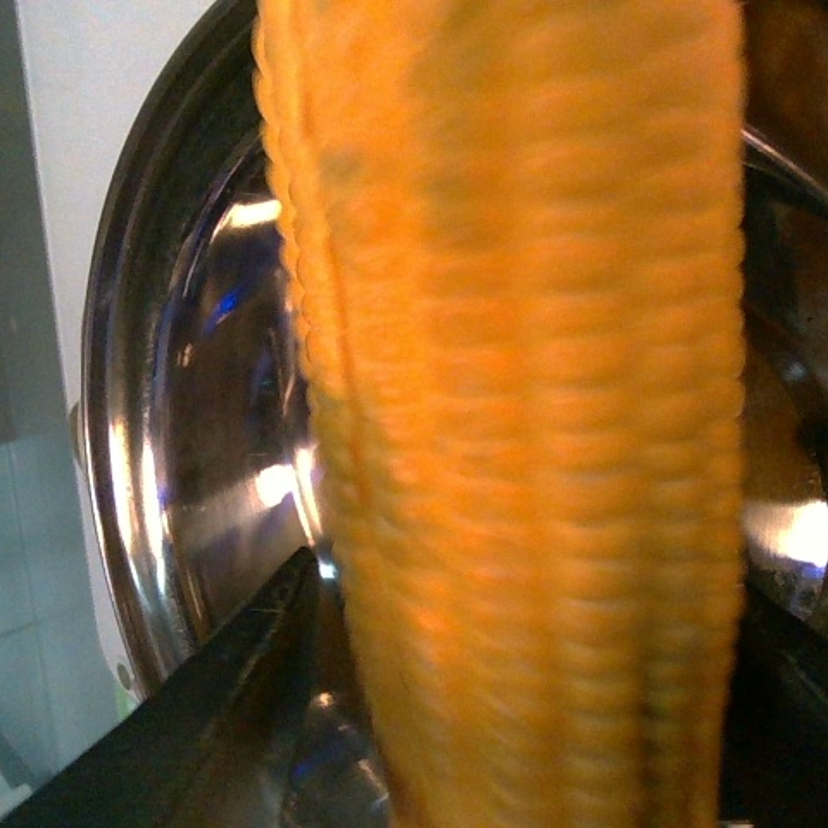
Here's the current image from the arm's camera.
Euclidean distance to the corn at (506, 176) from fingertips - 0.061 m
